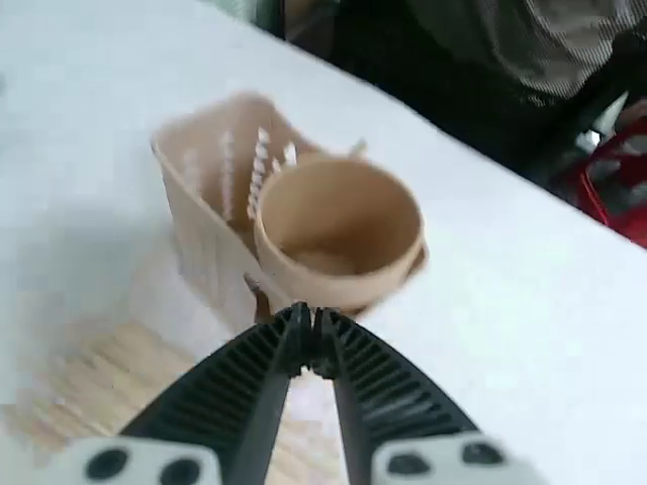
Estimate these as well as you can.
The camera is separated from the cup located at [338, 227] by 30 cm.
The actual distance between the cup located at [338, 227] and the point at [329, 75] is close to 30 cm.
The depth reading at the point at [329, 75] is 53 cm.
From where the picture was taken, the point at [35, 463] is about 30 cm away.
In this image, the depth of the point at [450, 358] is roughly 39 cm.
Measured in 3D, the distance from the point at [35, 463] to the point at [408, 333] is 28 cm.
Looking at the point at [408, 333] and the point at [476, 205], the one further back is the point at [476, 205].
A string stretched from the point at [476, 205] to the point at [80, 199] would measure 38 cm.
